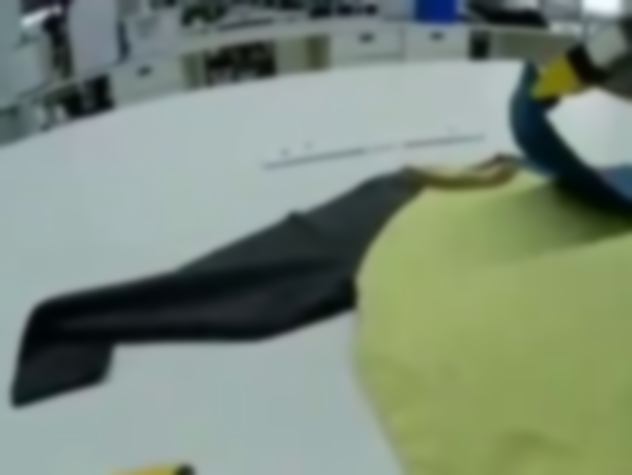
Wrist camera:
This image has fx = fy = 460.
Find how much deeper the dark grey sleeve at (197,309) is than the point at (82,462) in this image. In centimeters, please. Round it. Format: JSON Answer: {"answer_cm": 10}
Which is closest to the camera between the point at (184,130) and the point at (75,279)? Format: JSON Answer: {"answer": "point at (75,279)"}
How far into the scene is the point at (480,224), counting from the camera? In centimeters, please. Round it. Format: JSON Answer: {"answer_cm": 37}
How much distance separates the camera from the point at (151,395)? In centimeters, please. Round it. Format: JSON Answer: {"answer_cm": 26}
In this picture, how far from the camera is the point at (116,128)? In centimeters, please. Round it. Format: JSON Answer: {"answer_cm": 86}
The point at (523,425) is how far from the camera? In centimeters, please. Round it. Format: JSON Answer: {"answer_cm": 20}
